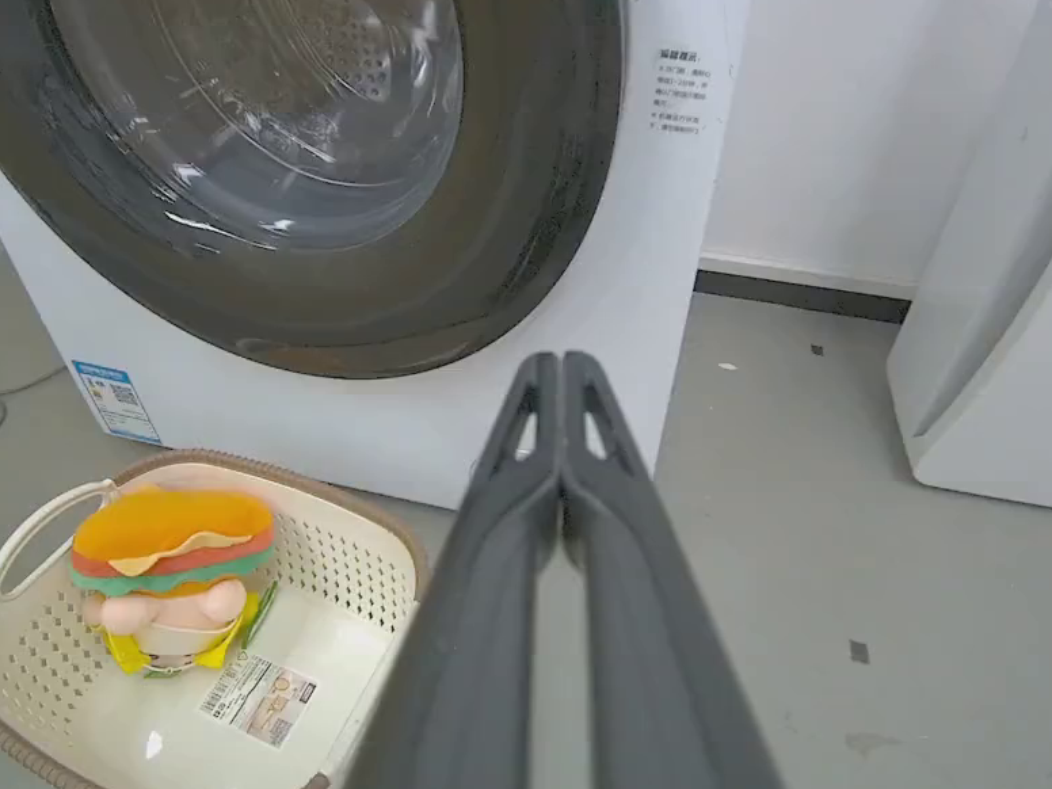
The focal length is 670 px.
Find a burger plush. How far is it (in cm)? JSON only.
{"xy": [167, 548], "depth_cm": 50.1}
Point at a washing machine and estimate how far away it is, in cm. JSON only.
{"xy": [330, 77], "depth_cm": 47.2}
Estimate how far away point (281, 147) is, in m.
0.515
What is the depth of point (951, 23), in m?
0.758
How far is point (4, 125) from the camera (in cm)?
47.7
